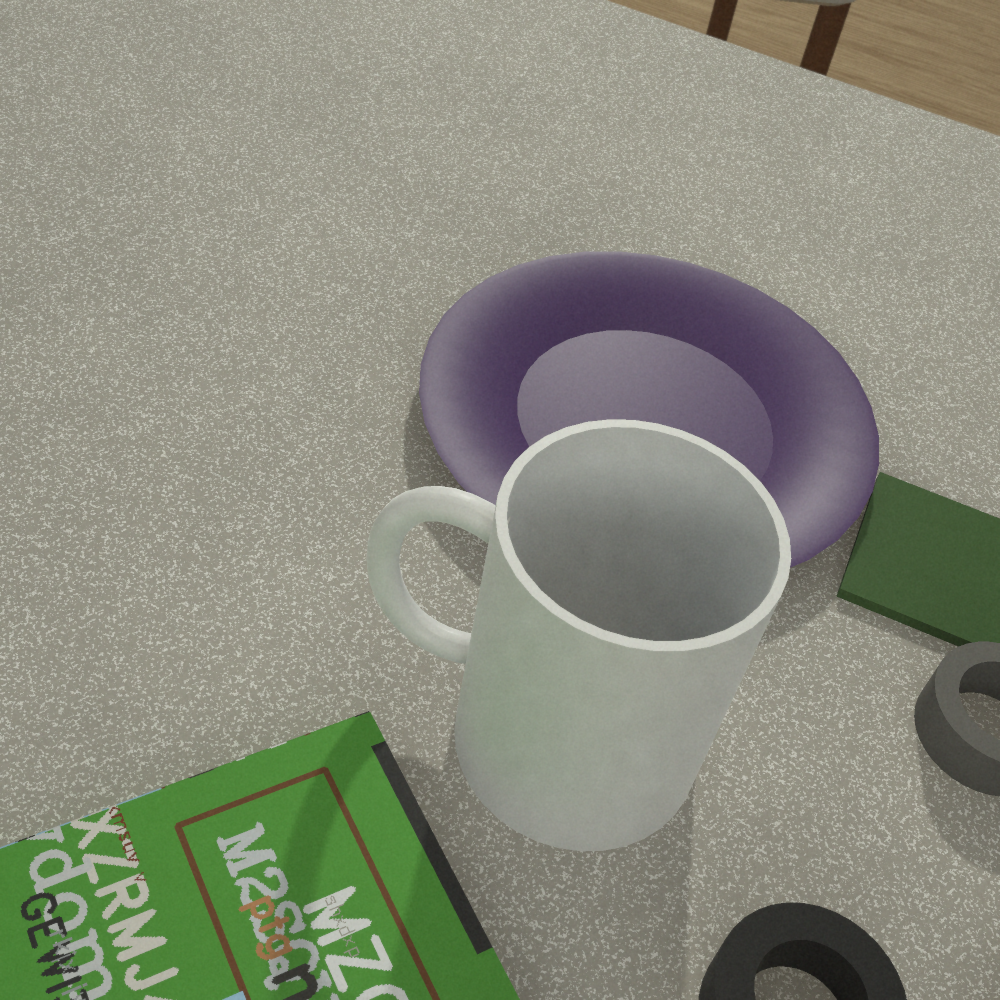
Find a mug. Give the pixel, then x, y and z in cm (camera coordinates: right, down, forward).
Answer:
(619, 563), at (3.7, 2.0, 42.3)

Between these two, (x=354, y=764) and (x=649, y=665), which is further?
(x=354, y=764)

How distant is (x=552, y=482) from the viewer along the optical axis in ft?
1.266

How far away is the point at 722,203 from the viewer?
63.7 cm

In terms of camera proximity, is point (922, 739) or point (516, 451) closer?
point (922, 739)

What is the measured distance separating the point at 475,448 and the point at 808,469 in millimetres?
128

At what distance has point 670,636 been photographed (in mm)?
433

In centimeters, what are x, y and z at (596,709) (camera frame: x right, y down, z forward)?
(2.5, 5.4, 35.1)

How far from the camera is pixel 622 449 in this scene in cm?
38.5

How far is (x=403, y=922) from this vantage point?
1.227 ft

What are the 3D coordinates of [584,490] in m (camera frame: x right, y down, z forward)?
(0.025, -0.003, 0.396)

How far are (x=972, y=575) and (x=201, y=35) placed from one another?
451 mm

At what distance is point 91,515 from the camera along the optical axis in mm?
468

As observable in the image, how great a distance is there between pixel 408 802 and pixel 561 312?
0.774 ft

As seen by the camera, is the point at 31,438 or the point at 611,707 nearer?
the point at 611,707

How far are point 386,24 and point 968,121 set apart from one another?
1525 millimetres

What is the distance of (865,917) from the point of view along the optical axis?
0.406 meters

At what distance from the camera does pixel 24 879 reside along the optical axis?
369 millimetres
